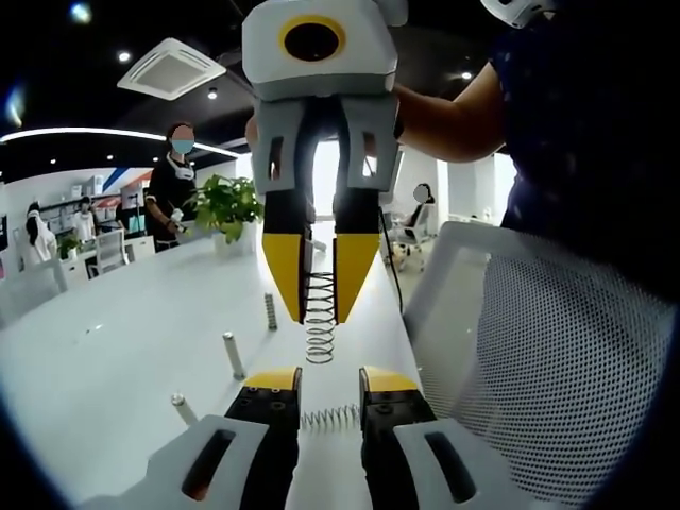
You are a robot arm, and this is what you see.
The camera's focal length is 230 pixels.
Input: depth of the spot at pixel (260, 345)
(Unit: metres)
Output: 0.28 metres.
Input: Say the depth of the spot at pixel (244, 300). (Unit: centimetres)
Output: 42 centimetres.
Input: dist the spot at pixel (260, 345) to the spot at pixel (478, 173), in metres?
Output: 4.89 metres.
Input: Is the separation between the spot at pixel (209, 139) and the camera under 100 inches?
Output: No.
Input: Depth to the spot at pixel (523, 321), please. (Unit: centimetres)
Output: 15 centimetres.
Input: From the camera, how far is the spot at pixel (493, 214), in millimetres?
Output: 3356 millimetres.
